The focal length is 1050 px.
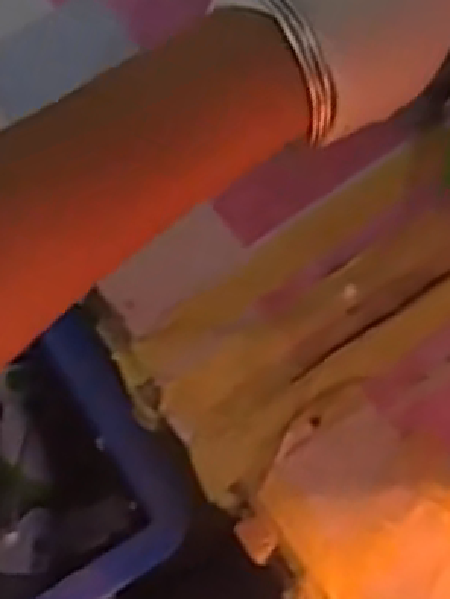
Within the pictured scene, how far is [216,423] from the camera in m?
0.418

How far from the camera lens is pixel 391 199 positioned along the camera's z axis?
442 mm

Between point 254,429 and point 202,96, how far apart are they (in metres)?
0.144

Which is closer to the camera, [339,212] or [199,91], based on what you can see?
[199,91]

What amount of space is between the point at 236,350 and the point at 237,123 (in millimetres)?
120

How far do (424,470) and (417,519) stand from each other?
1.9 centimetres

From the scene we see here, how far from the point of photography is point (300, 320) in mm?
429

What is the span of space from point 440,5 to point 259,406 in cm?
16.7

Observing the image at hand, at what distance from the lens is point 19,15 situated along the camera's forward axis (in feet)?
1.575

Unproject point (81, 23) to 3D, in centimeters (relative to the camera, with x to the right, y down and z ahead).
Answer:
(-6.6, -12.8, 48.1)

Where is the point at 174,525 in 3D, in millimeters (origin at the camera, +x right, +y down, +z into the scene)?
(-21, 94, 447)

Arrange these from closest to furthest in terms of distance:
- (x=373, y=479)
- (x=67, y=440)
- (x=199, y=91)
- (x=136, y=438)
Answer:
(x=199, y=91) → (x=373, y=479) → (x=136, y=438) → (x=67, y=440)

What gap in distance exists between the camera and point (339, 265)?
1.427ft

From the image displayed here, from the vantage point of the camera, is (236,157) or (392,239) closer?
(236,157)

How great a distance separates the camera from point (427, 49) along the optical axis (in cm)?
36.2

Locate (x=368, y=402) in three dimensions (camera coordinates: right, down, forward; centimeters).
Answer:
(5.6, 4.0, 41.7)

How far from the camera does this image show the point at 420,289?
42.9 centimetres

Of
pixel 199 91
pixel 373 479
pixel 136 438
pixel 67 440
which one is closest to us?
pixel 199 91

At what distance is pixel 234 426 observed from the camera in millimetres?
417

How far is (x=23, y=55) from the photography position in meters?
0.477

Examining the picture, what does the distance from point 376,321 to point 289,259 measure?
45mm

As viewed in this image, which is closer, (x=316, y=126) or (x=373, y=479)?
(x=316, y=126)

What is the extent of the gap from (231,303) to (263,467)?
6.8cm
